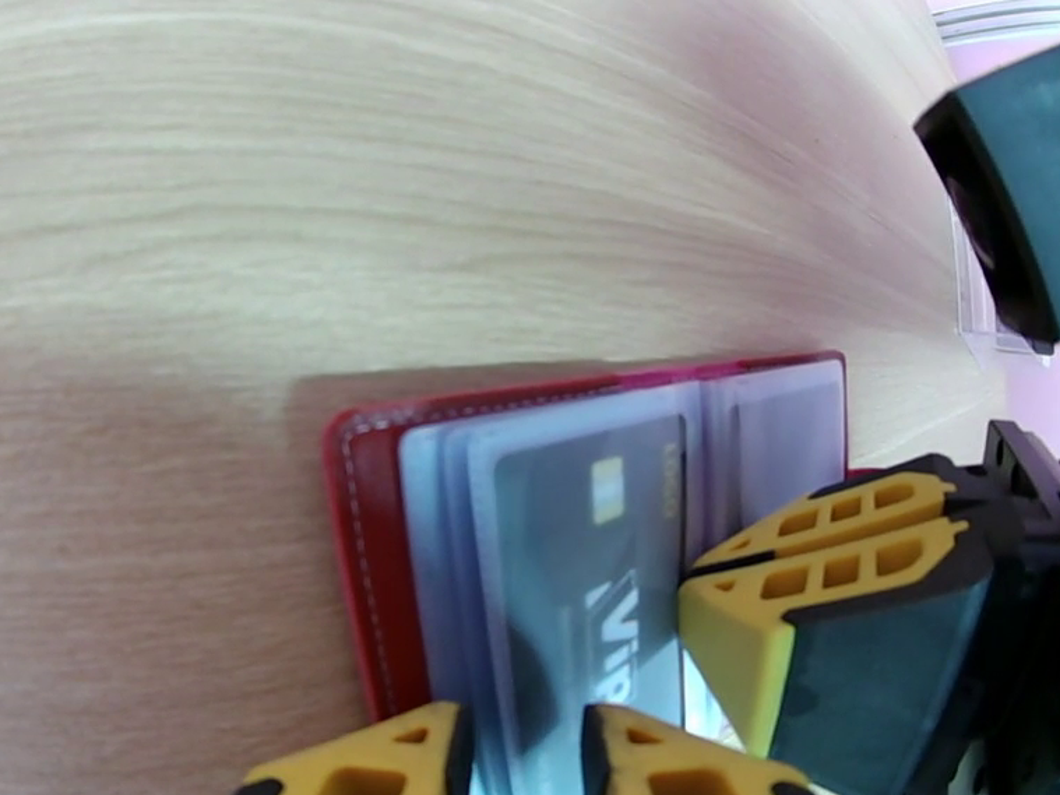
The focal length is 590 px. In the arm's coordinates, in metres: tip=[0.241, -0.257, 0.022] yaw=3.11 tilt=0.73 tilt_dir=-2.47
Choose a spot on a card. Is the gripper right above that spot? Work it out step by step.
Card: pixel (581, 586)
Where the gripper would land: (513, 713)
Gap right in the picture ~ 0.014 m
Gap up in the picture ~ 0.021 m
Picture right, in the arm's axes = (cos(yaw), sin(yaw)) = (cos(3.11), sin(3.11)) = (-1.000, 0.032)
Picture up, in the arm's axes = (-sin(yaw), cos(yaw)) = (-0.032, -1.000)
Move = gap right * picture right + gap up * picture up = 0.014 * (-1.000, 0.032) + 0.021 * (-0.032, -1.000) = (-0.015, -0.021) m
Target = tip + move = (0.241, -0.257) + (-0.015, -0.021) = (0.226, -0.278) m
Length of the move = sqrt((-0.015)**2 + (-0.021)**2) = 0.026 m
Lined up (within 0.02 m)? 0.026 >= 0.02, so no
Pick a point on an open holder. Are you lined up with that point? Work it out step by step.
Open holder: pixel (358, 558)
Where the gripper would land: (513, 713)
Gap right in the picture ~ -0.025 m
Gap up in the picture ~ 0.030 m
Picture right, in the arm's axes = (cos(yaw), sin(yaw)) = (cos(3.11), sin(3.11)) = (-1.000, 0.032)
Picture up, in the arm's axes = (-sin(yaw), cos(yaw)) = (-0.032, -1.000)
Move = gap right * picture right + gap up * picture up = -0.025 * (-1.000, 0.032) + 0.030 * (-0.032, -1.000) = (0.024, -0.031) m
Target = tip + move = (0.241, -0.257) + (0.024, -0.031) = (0.265, -0.288) m
Length of the move = sqrt(0.024**2 + (-0.031)**2) = 0.039 m
Lined up (within 0.02 m)? 0.039 >= 0.02, so no
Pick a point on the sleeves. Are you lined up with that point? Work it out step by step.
Sleeves: pixel (442, 558)
Where the gripper would land: (513, 713)
Gap right in the picture ~ -0.013 m
Gap up in the picture ~ 0.031 m
Picture right, in the arm's axes = (cos(yaw), sin(yaw)) = (cos(3.11), sin(3.11)) = (-1.000, 0.032)
Picture up, in the arm's axes = (-sin(yaw), cos(yaw)) = (-0.032, -1.000)
Move = gap right * picture right + gap up * picture up = -0.013 * (-1.000, 0.032) + 0.031 * (-0.032, -1.000) = (0.012, -0.031) m
Target = tip + move = (0.241, -0.257) + (0.012, -0.031) = (0.253, -0.288) m
Length of the move = sqrt(0.012**2 + (-0.031)**2) = 0.033 m
Lined up (within 0.02 m)? 0.033 >= 0.02, so no
